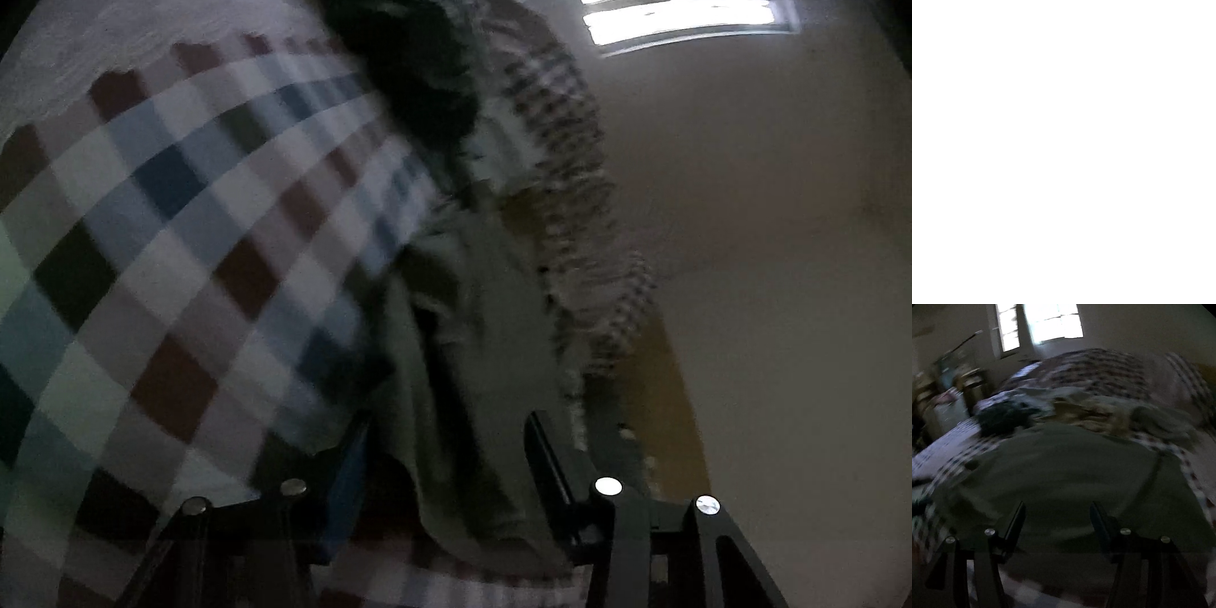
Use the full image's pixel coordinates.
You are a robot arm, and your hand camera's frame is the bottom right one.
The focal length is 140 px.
Taking depth into account, the spot at (1030, 491) and the spot at (1175, 516) are 20.8 centimeters apart.
The depth at the spot at (980, 471) is 24.8 centimeters.
Looking through the camera, the green garment at (1065, 472) is about 22.2 centimeters away.
Of the spot at (1091, 367) and the spot at (1175, 516), nearest the camera position is the spot at (1175, 516).
